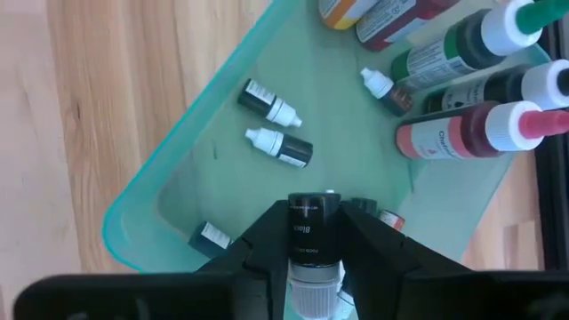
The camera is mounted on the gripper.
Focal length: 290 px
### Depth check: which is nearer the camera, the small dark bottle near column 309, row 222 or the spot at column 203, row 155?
the small dark bottle near column 309, row 222

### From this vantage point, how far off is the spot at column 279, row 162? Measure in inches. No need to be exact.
about 9 in

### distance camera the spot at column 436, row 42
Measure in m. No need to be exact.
about 0.19 m

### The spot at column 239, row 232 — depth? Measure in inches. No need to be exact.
about 8 in

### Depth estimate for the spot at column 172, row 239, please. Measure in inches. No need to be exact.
about 8 in

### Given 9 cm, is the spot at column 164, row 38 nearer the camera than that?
no

